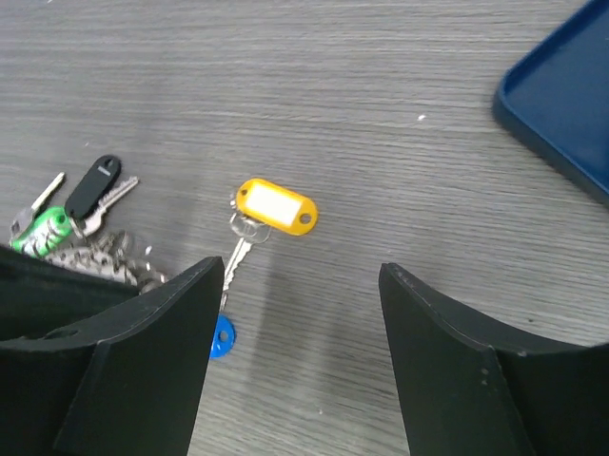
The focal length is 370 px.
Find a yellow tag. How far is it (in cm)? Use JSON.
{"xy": [265, 201], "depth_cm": 20.3}
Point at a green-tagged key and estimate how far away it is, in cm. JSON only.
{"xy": [49, 230], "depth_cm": 22.9}
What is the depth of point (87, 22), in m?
0.281
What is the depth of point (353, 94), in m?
0.208
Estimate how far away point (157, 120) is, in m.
0.241
